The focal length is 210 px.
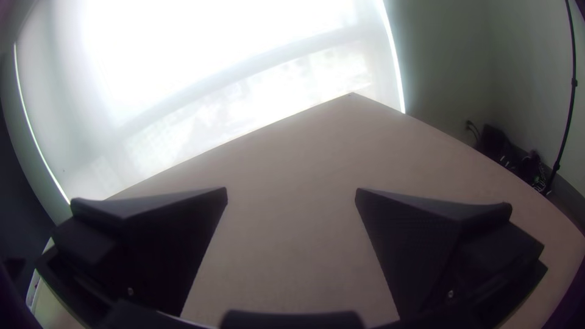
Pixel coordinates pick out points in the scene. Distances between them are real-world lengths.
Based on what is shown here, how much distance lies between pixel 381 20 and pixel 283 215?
2.548 ft

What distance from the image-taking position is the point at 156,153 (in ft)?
2.39

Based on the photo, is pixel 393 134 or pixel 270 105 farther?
pixel 270 105

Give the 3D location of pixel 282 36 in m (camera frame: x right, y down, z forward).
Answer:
(-0.036, -0.350, 0.652)

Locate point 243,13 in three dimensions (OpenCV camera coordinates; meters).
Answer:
(-0.166, -0.422, 0.596)

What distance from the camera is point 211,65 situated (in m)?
0.65

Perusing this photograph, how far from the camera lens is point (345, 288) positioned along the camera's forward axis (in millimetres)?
146

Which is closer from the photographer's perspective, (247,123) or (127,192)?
(127,192)

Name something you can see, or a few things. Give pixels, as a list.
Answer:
- thin black pole (573,82)

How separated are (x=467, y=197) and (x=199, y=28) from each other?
0.80 metres

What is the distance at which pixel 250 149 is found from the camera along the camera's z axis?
1.515ft

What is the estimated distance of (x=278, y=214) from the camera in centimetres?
25.9

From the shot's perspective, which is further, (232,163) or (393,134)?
(232,163)

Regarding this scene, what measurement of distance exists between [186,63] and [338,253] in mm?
721

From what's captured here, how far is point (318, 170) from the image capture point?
31.4 cm

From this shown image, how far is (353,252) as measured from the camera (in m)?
0.18

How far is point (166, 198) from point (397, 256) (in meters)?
0.09

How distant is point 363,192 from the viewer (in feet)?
0.32
